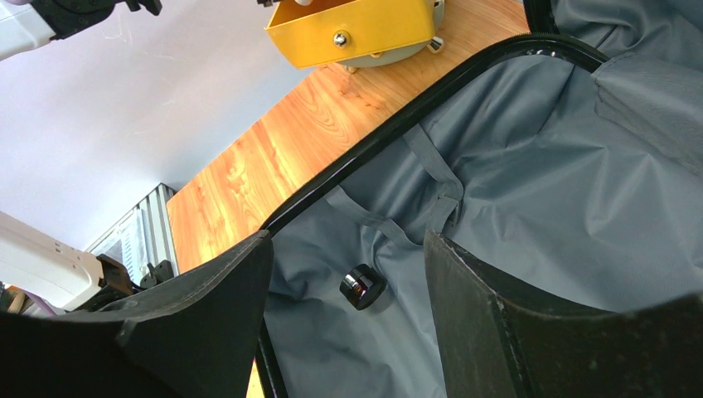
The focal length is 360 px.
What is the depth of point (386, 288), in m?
0.416
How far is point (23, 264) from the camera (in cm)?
40.6
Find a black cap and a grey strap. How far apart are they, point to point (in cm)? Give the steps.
Black cap: at (362, 286), depth ≈ 40.2 cm
Grey strap: at (337, 198), depth ≈ 40.1 cm
Difference in the image plane ≈ 10.3 cm
Depth difference = 40.2 − 40.1 = 0.1 cm
Straight-line distance = √(difference in the image plane² + depth difference²) = √(10.3² + 0.1²) = 10.3 cm
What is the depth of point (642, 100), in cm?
27.8
